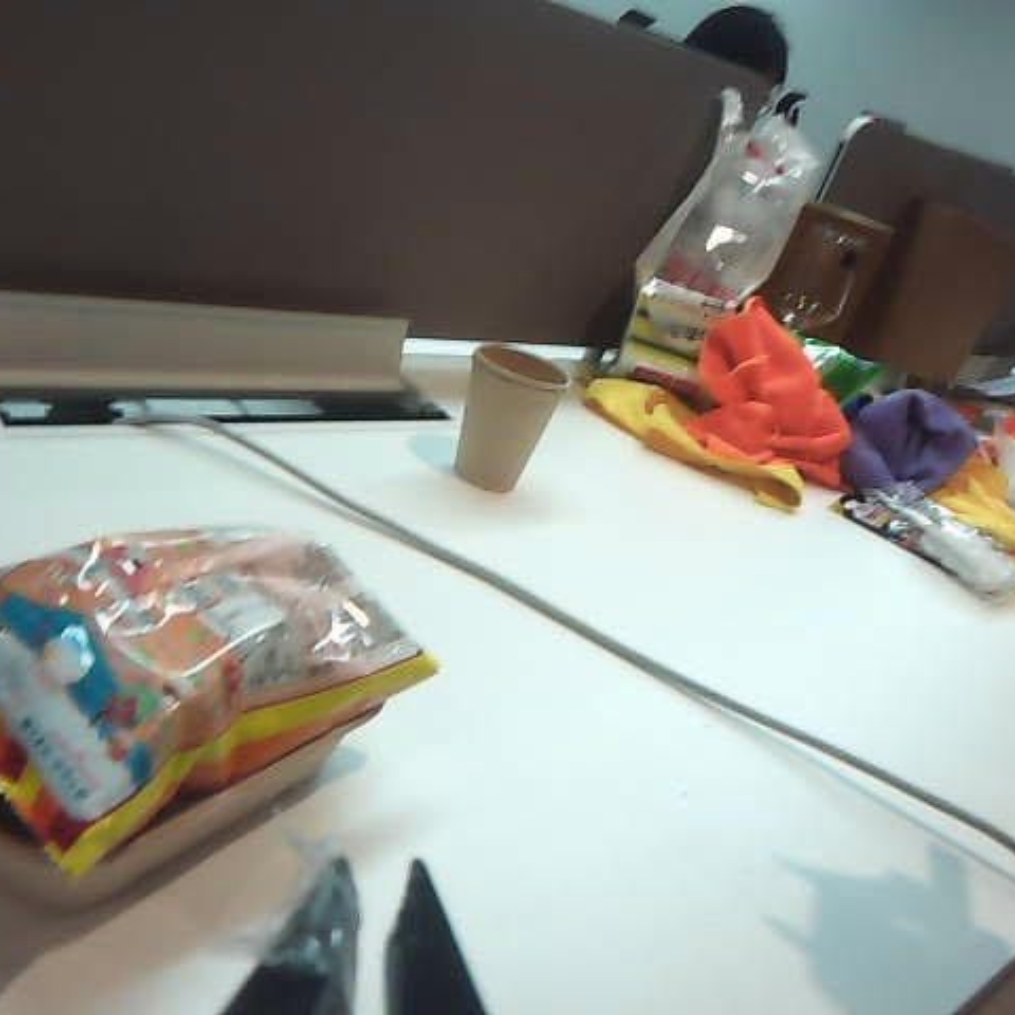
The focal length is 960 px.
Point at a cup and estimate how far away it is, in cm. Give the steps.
Position in the image: (519, 390)
Edges: (467, 478), (529, 353)
Size in pixels = √((529 − 467)² + (478 − 353)²) = 140 px
Real size ≈ 11.1 cm
Distance = focal length × real size ÷ size in pixels = 960 × 11.1 ÷ 140 = 76.1 cm
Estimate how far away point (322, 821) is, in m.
0.418
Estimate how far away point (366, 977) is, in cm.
36.0
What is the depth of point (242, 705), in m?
0.350
